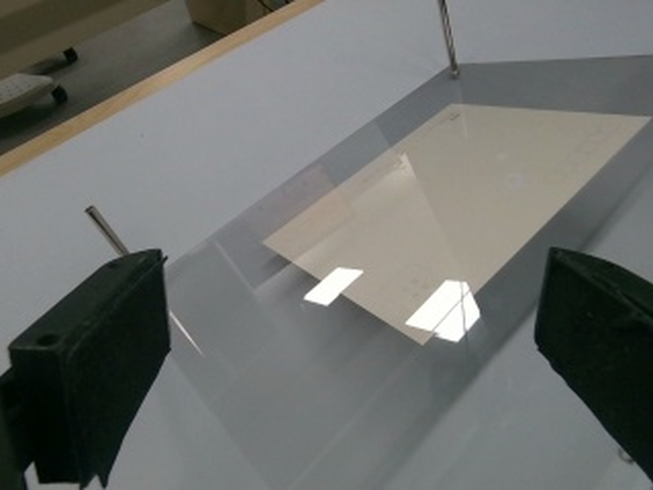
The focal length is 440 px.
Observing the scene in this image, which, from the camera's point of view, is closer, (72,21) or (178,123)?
(178,123)

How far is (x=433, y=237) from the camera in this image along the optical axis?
0.281 meters

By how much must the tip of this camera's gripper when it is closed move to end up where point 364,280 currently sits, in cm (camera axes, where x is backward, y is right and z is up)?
(-15.2, 1.8, -1.4)

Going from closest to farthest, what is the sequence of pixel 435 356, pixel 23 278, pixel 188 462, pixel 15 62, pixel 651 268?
pixel 188 462 → pixel 435 356 → pixel 651 268 → pixel 23 278 → pixel 15 62

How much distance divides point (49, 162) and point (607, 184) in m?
0.436

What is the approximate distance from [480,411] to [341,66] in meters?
0.334

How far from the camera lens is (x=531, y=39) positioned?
41.6 centimetres

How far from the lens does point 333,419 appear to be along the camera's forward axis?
0.708 feet

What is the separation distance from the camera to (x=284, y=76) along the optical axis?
0.425 metres

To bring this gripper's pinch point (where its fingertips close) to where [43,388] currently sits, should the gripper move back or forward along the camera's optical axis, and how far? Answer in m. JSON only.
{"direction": "back", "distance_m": 0.055}

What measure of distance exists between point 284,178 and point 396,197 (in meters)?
0.085

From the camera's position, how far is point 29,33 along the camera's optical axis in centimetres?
116.3

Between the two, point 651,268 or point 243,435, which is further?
point 651,268

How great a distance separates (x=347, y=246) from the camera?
0.934ft

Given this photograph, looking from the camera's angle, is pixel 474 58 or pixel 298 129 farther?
pixel 474 58

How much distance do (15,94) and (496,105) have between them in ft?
5.770

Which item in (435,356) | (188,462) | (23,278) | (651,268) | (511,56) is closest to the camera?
(188,462)

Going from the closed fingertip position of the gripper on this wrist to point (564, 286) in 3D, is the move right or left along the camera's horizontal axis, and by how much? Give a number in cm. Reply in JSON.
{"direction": "right", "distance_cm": 4.2}

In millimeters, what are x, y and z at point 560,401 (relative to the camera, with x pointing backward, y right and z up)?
(-212, 109, -73)

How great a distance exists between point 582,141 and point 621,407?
0.297 m

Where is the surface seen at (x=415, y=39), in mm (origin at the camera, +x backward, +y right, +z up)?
(-442, 87, 203)

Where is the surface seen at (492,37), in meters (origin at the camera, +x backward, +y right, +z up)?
(-0.427, 0.158, 0.197)

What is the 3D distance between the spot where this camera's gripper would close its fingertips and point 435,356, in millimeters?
139

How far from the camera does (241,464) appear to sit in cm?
20.6

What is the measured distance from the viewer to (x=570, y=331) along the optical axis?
0.086m

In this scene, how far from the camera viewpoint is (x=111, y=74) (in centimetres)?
174.8

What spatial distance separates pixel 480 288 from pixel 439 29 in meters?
0.312
